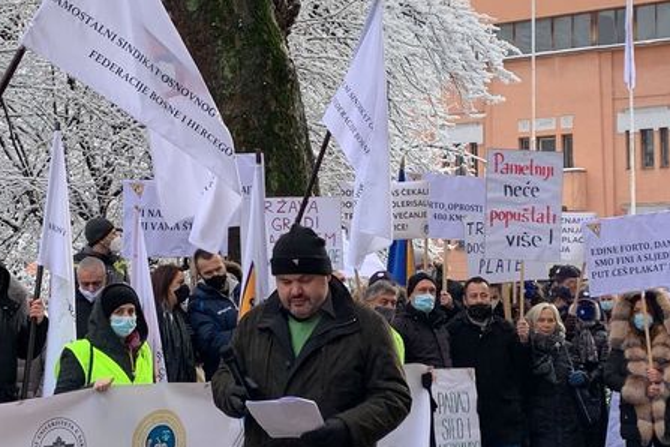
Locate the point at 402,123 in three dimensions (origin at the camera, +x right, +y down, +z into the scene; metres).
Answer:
(1.03, -1.53, 23.22)

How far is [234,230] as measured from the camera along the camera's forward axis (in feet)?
42.2

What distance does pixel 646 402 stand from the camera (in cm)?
1172

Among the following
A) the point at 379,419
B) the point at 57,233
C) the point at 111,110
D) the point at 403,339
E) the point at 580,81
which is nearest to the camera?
the point at 379,419

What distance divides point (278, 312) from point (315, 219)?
5.59 m

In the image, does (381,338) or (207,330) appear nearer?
(381,338)

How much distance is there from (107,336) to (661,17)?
53.8 metres

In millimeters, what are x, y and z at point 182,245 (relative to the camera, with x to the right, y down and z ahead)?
(-1166, 166, 11475)

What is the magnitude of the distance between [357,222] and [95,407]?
303 cm

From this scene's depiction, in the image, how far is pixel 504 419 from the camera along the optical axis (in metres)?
11.0

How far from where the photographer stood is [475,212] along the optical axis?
1407cm

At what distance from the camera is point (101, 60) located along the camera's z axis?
24.5 feet

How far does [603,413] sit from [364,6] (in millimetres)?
8660

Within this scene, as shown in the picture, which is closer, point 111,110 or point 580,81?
point 111,110

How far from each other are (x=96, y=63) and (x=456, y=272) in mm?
44858

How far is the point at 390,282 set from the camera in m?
11.0

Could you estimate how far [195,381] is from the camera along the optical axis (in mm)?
9366

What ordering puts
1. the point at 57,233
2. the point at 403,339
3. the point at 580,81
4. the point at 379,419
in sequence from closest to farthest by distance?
the point at 379,419
the point at 57,233
the point at 403,339
the point at 580,81

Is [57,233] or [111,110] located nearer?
[57,233]

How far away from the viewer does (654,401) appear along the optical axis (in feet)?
38.4

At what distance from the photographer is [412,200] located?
46.1 ft

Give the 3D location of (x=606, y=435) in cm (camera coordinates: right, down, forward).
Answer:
(252, 197, 1409)

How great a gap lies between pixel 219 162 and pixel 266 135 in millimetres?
3808
